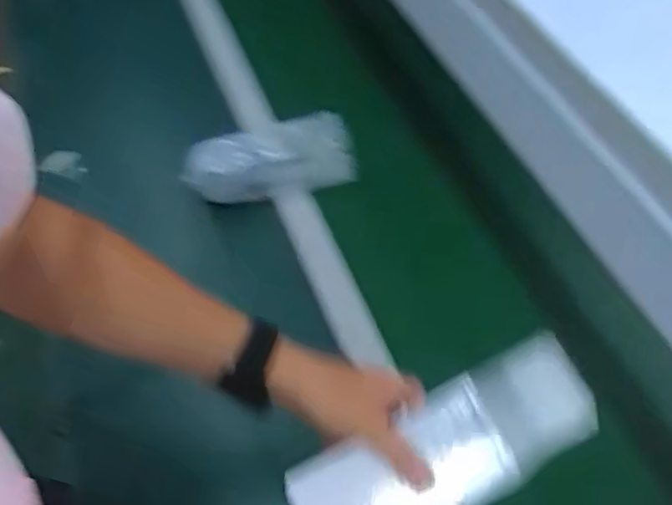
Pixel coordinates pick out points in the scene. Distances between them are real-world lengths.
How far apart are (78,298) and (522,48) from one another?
1.040ft

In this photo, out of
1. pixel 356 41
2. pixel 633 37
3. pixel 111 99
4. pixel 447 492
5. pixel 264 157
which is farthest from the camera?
pixel 111 99

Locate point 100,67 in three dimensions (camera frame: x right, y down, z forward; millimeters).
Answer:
(-468, -369, 1221)

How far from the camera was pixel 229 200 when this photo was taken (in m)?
0.780

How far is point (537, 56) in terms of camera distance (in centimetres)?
23.6

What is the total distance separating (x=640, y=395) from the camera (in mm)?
672

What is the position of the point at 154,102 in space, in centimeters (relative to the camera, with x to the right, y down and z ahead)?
(-35.8, -29.6, 120.8)

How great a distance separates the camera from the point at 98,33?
1189 millimetres

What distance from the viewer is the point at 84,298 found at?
1.341ft

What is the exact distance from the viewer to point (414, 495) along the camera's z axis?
1.490ft

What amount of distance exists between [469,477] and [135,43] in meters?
1.024

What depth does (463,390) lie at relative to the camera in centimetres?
45.8

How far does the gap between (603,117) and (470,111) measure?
25.84 inches

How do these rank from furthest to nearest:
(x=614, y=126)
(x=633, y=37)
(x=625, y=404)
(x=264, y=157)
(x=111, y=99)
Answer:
(x=111, y=99) → (x=264, y=157) → (x=625, y=404) → (x=633, y=37) → (x=614, y=126)

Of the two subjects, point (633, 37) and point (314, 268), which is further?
point (314, 268)

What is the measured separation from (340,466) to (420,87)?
641mm

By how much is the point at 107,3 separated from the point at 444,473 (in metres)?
1.084

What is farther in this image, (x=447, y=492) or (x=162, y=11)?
(x=162, y=11)

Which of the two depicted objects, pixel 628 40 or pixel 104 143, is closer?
pixel 628 40

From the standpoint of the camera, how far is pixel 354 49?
43.36 inches

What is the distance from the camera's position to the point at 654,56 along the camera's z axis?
1.279ft

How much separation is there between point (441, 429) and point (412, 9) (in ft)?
0.961

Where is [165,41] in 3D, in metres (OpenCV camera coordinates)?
(-0.313, -0.387, 1.123)
